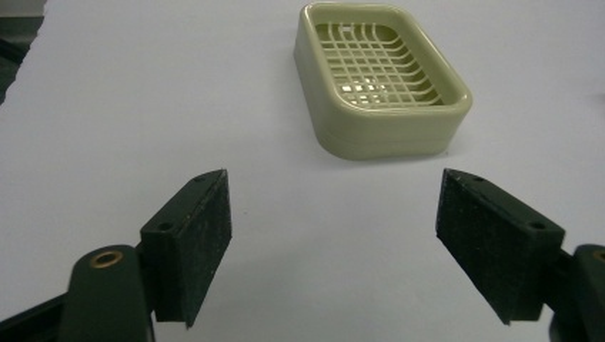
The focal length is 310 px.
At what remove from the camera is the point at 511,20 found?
0.31 m

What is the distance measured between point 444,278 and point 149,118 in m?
0.18

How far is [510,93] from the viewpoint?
0.23 meters

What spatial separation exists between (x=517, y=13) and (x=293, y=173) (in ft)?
1.06

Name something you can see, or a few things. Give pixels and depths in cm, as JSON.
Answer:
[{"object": "soap dish", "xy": [381, 80], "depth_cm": 20.5}]

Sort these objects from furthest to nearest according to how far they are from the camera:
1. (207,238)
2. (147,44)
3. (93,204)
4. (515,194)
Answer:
(147,44)
(515,194)
(93,204)
(207,238)

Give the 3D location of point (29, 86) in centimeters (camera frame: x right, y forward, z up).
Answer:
(-16.8, 18.9, 5.2)

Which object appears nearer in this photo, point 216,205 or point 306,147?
point 216,205

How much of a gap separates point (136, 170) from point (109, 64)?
0.10 meters

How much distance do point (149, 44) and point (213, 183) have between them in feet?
0.62

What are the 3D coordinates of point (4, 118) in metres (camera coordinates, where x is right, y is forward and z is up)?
(-0.165, 0.171, 0.029)

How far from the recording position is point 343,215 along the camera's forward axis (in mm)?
155

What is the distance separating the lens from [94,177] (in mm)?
155

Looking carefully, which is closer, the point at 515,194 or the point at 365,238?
the point at 365,238

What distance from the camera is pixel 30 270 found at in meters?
0.13

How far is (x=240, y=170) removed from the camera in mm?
166

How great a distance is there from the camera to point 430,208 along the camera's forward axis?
16.3 centimetres

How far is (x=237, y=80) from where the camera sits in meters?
0.21
